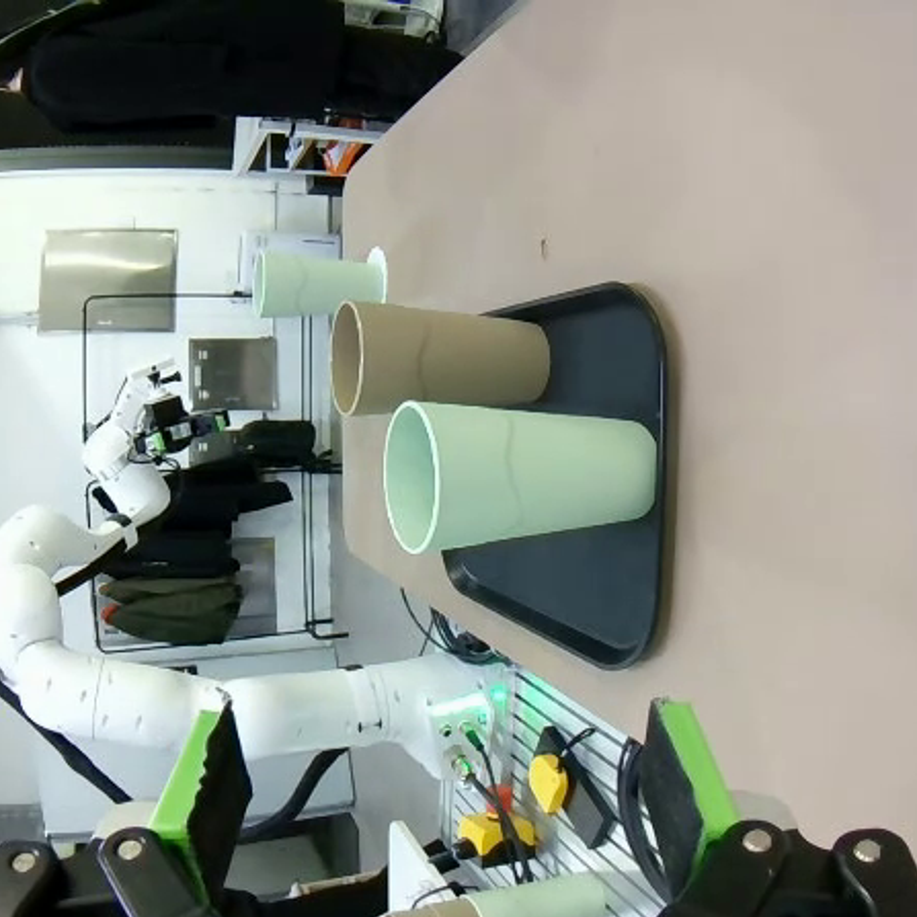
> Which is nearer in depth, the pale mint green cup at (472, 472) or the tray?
Pretty sure it's the pale mint green cup.
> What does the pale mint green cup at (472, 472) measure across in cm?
About 7.2 centimetres, judging by the image.
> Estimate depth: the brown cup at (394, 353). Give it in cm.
It's 50.8 centimetres away.
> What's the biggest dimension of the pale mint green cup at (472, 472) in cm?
About 16.9 centimetres, I think.
